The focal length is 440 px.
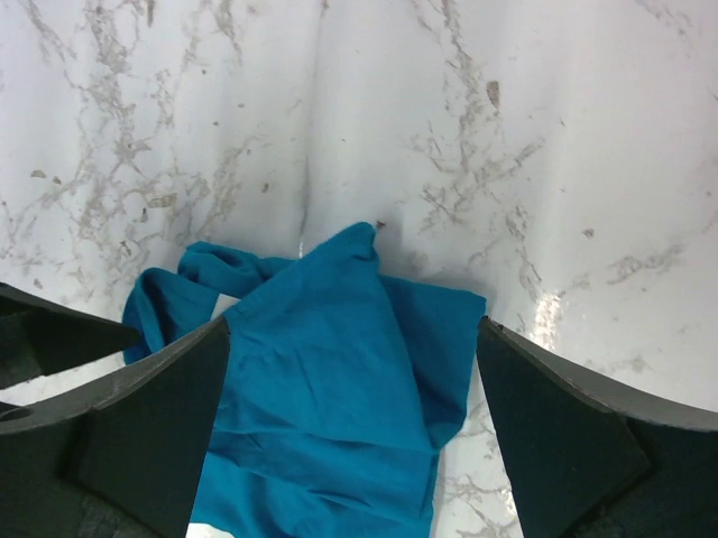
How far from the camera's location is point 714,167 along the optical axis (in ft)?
0.726

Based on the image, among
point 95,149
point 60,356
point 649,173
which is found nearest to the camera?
point 649,173

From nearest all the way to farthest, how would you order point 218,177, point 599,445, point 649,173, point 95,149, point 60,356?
point 599,445
point 649,173
point 60,356
point 218,177
point 95,149

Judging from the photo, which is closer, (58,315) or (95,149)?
(58,315)

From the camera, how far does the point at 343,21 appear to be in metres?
0.272

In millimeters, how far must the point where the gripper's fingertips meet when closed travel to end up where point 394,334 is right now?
86

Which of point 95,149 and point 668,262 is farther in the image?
point 95,149

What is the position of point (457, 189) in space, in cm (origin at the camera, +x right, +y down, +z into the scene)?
(5.9, -4.8, 26.0)

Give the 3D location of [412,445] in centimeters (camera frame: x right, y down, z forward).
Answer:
(2.9, 9.1, 22.6)

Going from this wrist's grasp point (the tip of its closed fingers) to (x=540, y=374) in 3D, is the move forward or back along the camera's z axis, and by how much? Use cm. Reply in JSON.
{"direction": "back", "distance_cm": 5.0}

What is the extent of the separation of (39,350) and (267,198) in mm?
160

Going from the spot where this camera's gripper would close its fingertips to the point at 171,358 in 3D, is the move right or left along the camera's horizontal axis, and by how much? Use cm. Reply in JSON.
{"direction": "left", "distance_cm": 4.4}

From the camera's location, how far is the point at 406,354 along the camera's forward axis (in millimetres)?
232

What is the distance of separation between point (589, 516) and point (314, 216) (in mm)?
235

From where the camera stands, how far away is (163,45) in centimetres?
31.2

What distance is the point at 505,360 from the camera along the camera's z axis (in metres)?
0.122

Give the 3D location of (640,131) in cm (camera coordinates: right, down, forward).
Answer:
(15.0, -7.3, 23.0)

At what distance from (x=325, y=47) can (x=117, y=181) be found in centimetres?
18.9

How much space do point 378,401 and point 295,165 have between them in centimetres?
15.9

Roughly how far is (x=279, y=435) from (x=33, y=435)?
235mm

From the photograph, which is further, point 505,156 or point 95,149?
point 95,149

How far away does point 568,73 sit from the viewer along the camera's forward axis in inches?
9.35

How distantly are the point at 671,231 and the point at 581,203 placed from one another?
0.152 ft

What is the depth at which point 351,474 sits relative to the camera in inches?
10.58

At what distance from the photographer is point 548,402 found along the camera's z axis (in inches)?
3.75

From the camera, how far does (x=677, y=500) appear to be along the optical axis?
0.059m

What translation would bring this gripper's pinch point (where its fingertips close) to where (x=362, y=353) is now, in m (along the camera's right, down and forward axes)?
(0.005, 0.023, 0.081)
